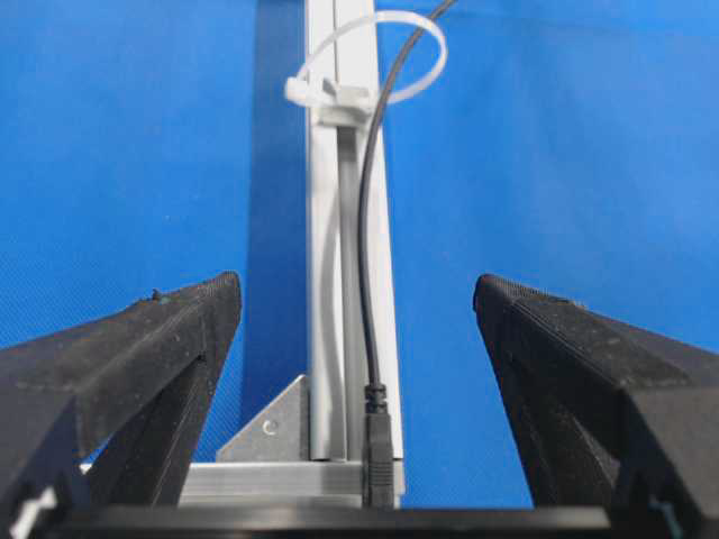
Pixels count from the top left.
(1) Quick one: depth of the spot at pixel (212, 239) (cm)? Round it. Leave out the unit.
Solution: 28
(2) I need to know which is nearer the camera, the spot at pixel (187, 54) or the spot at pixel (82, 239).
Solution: spot at pixel (82, 239)
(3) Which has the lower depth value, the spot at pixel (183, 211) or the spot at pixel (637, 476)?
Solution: spot at pixel (637, 476)
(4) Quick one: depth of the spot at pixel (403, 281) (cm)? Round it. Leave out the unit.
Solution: 29
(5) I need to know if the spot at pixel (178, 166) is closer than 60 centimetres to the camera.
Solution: yes
